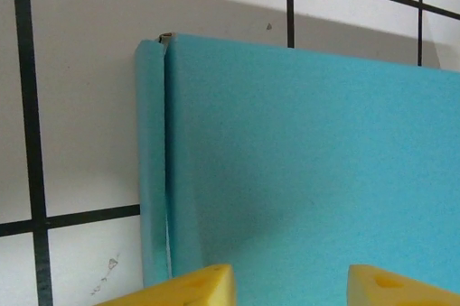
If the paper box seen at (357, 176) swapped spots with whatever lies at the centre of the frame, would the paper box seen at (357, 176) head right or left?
Left
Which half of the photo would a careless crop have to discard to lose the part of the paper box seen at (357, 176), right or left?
Right
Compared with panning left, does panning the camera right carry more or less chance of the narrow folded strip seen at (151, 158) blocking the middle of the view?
Less
